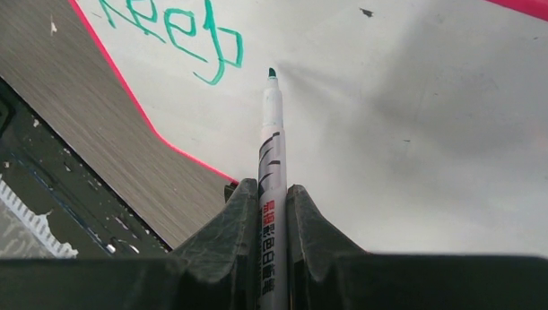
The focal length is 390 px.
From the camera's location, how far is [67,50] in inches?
17.53

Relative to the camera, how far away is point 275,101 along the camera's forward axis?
6.31 inches

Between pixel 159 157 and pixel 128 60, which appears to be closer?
pixel 128 60

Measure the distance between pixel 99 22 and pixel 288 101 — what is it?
0.143m

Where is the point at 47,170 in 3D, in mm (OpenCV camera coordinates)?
(-278, 19, 481)

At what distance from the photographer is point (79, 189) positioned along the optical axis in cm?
47.1

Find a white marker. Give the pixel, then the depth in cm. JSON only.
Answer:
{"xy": [271, 158], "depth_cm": 13.8}

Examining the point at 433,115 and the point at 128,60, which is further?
the point at 128,60

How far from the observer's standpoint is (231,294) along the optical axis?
0.062m

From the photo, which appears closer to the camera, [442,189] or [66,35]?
[442,189]

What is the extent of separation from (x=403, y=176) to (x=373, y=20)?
0.326ft

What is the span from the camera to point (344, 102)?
18.1 cm

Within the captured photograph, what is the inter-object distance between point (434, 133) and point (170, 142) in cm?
28.1

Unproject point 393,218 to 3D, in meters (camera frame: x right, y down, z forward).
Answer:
(0.078, 0.041, 0.252)

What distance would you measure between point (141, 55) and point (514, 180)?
0.229 metres

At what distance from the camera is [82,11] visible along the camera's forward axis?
25.0 centimetres

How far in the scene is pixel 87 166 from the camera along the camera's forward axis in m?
0.463

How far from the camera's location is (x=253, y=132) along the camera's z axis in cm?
26.1
